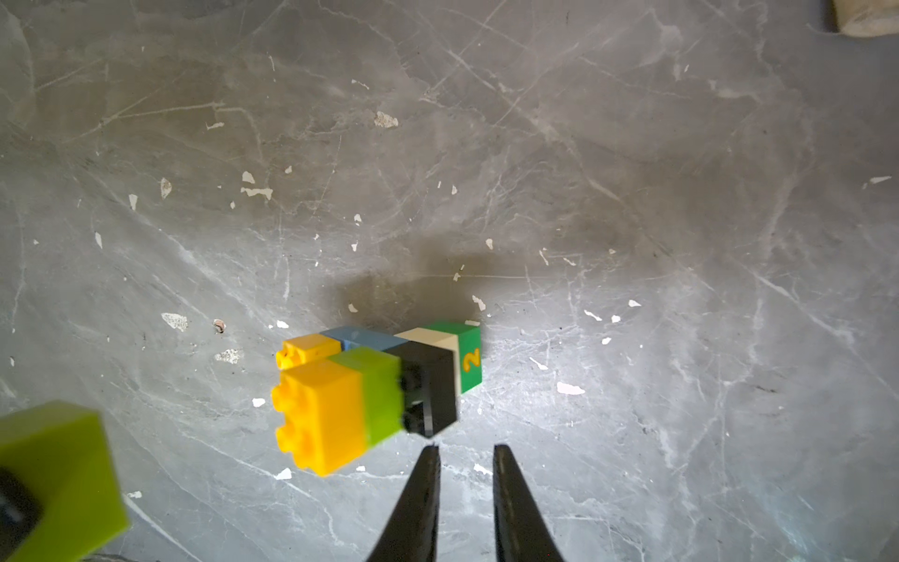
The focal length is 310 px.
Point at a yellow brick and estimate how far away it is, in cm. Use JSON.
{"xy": [316, 395], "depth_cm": 11.2}
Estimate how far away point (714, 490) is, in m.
0.19
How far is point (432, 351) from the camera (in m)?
0.15
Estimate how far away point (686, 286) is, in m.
0.18
